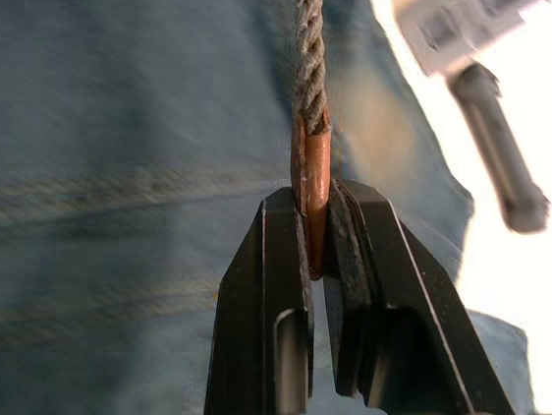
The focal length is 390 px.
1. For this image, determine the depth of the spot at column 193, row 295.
13.5 centimetres.
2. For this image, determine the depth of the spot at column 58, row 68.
13.1 centimetres.
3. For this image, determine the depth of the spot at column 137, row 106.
14.8 centimetres.
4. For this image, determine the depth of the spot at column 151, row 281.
12.7 centimetres.
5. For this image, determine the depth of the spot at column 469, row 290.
31.3 centimetres.
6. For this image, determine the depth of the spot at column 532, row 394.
31.8 centimetres.
